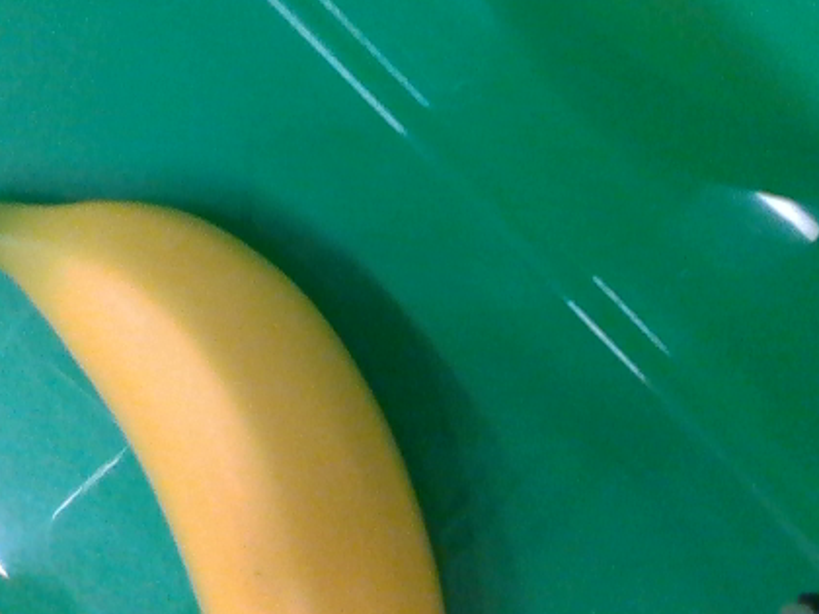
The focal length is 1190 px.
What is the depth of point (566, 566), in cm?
21.3
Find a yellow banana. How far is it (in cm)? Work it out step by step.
Pixel: (238, 398)
Opposite edges: (137, 457), (322, 321)
Apparent size = √((322 - 137)² + (457 - 321)²) = 230 px
Physical size ≈ 3.6 cm
Distance = focal length · physical size / apparent size = 1190 · 3.6 / 230 = 18.6 cm
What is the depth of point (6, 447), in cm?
21.5
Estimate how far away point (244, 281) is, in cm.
19.1
